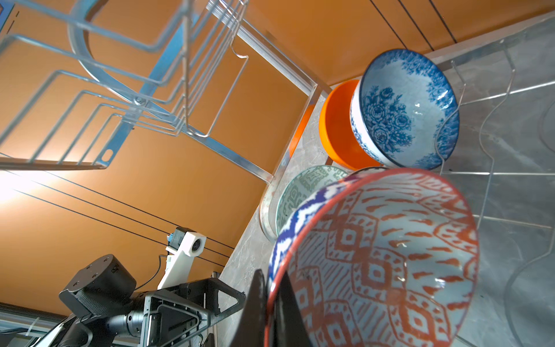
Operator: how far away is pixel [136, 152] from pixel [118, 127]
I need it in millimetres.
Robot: Going straight from pixel [118, 127] to pixel [136, 152] covers 467mm.
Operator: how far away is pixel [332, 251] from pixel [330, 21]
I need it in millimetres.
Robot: Going straight from pixel [330, 21] to pixel [332, 251] covers 481mm.
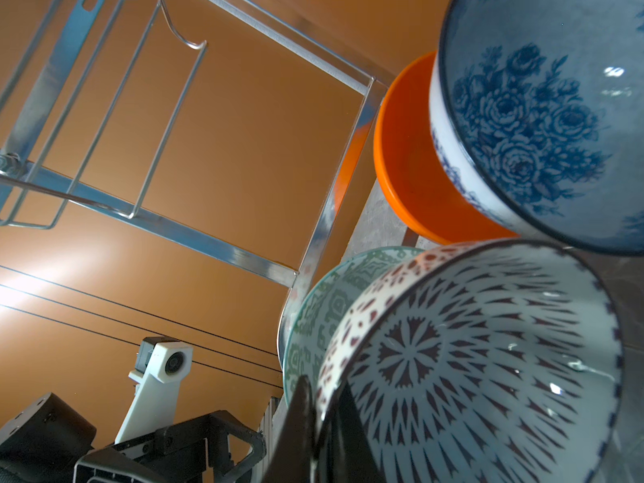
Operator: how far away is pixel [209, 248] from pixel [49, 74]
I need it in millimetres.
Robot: Going straight from pixel [49, 74] to pixel [209, 248] covers 128mm.
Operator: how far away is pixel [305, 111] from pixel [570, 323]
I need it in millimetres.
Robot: Going straight from pixel [570, 323] to pixel [305, 111] covers 572mm.
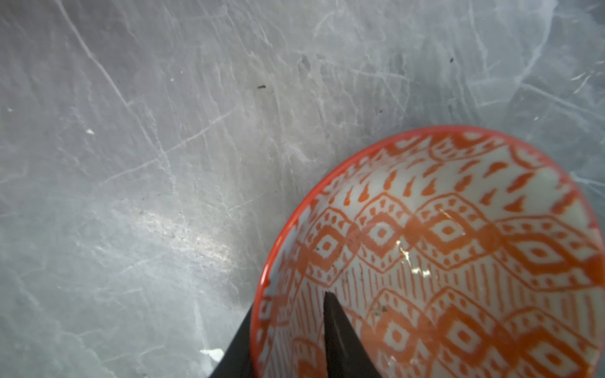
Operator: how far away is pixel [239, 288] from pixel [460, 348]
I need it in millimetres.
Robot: Going straight from pixel [460, 348] to pixel [239, 288] covers 111mm.
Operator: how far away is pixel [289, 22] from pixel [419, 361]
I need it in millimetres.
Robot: Going straight from pixel [419, 361] to pixel [289, 22] covers 170mm.
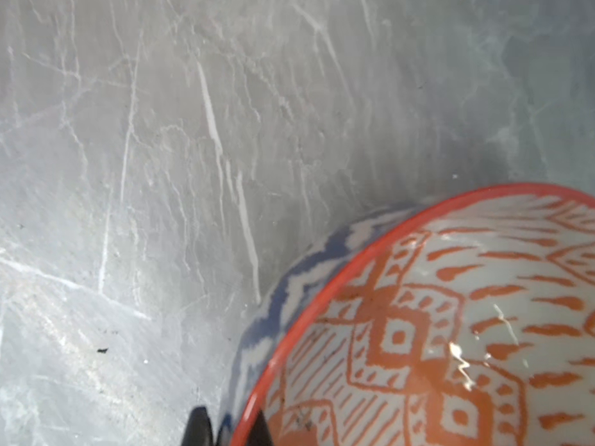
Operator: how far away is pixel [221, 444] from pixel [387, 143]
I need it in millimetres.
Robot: Going straight from pixel [387, 143] to pixel [221, 444] covers 119mm.
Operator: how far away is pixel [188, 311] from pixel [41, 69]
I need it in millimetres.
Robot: Going straight from pixel [41, 69] to pixel [188, 311] covers 101mm.
